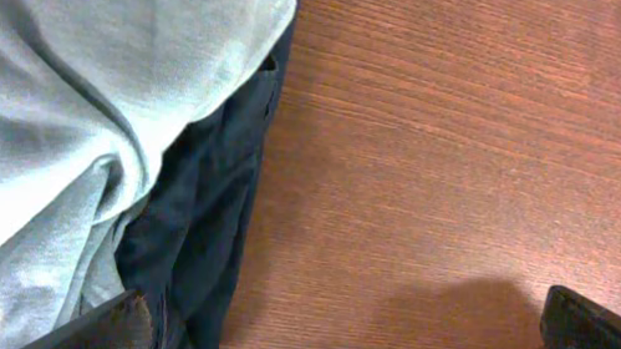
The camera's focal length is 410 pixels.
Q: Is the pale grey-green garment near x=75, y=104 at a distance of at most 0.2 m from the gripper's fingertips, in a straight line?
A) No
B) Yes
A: B
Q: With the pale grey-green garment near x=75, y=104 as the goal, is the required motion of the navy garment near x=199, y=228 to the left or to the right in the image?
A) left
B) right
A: A
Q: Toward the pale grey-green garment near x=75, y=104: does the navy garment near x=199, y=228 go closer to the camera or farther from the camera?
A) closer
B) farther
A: A
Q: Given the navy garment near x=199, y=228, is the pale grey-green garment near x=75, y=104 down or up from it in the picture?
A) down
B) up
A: B
